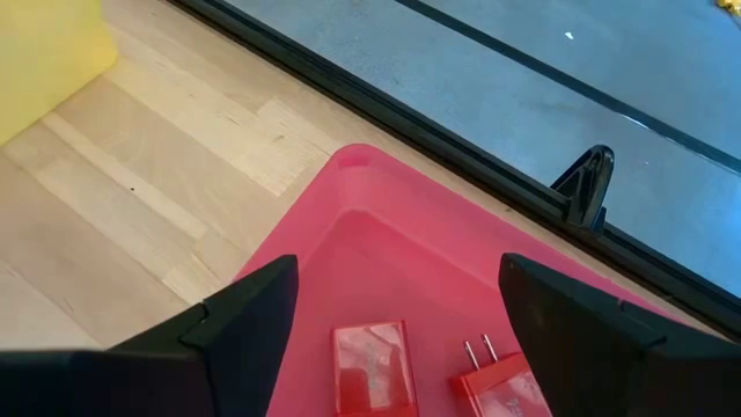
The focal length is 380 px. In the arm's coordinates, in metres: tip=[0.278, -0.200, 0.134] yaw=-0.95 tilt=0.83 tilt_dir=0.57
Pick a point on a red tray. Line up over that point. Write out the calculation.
Red tray: at (400, 247)
Where the gripper would land: (374, 335)
Error right in the picture ≈ 0.020 m
Error up in the picture ≈ 0.066 m
Picture right, in the arm's axes = (cos(yaw), sin(yaw)) = (cos(-0.95), sin(-0.95)) = (0.582, -0.813)
Picture up, in the arm's axes = (-sin(yaw), cos(yaw)) = (0.813, 0.582)
Move = error right * picture right + error up * picture up = 0.020 * (0.582, -0.813) + 0.066 * (0.813, 0.582) = (0.065, 0.022) m
Goal = tip + move = (0.278, -0.200) + (0.065, 0.022) = (0.343, -0.178) m
Length of the move = sqrt(0.065^2 + 0.022^2) = 0.069 m
Lined up to begin with (within 0.02 m)? 0.069 >= 0.02, so no
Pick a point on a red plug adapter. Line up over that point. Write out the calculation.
Red plug adapter: at (498, 389)
Where the gripper would land: (374, 335)
Error right in the picture ≈ 0.071 m
Error up in the picture ≈ -0.028 m
Picture right, in the arm's axes = (cos(yaw), sin(yaw)) = (cos(-0.95), sin(-0.95)) = (0.582, -0.813)
Picture up, in the arm's axes = (-sin(yaw), cos(yaw)) = (0.813, 0.582)
Move = error right * picture right + error up * picture up = 0.071 * (0.582, -0.813) + (-0.028) * (0.813, 0.582) = (0.019, -0.074) m
Goal = tip + move = (0.278, -0.200) + (0.019, -0.074) = (0.297, -0.274) m
Length of the move = sqrt(0.019^2 + (-0.074)^2) = 0.076 m
Lined up to begin with (within 0.02 m)? 0.076 >= 0.02, so no
